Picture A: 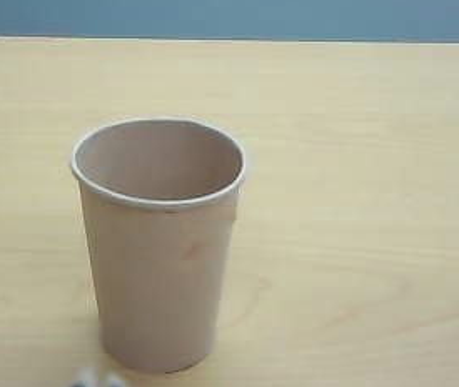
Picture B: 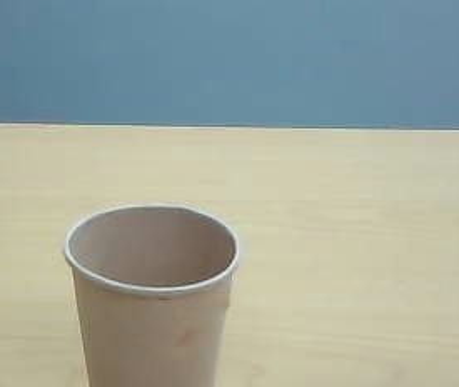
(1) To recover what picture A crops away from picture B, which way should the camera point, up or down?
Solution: Up
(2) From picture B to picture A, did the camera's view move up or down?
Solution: Down
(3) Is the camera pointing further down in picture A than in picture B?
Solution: Yes
